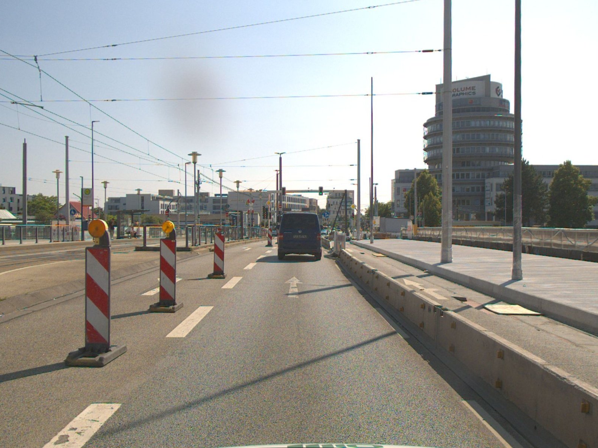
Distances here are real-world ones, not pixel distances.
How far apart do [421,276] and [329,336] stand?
1174 centimetres

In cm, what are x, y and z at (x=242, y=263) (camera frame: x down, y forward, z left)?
(142, 2301, 214)

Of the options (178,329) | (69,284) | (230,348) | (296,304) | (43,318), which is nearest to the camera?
(230,348)

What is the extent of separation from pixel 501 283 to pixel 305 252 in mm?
11590

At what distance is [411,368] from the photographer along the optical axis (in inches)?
250

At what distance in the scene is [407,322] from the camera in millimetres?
9383

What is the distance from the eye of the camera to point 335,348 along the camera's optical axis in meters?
7.42

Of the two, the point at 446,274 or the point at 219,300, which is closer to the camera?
the point at 219,300

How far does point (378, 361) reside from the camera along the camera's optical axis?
269 inches

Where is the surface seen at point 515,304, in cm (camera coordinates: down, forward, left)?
(157, 1225, -440)

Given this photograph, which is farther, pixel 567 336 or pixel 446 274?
pixel 446 274

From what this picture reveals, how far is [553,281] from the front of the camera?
14.0m

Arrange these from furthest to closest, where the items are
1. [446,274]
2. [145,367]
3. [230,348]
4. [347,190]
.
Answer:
[347,190]
[446,274]
[230,348]
[145,367]

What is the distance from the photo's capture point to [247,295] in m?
12.8

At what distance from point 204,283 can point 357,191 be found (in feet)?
153

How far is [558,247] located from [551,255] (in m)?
1.30

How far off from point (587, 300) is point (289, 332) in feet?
19.0

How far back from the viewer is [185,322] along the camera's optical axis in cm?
924

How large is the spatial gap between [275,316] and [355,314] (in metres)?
1.41

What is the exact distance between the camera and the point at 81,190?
42.9 meters

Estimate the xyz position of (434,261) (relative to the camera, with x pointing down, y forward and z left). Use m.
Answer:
(1.31, 21.99, -4.95)

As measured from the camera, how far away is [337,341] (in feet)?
26.0

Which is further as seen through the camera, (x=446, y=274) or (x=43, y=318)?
(x=446, y=274)
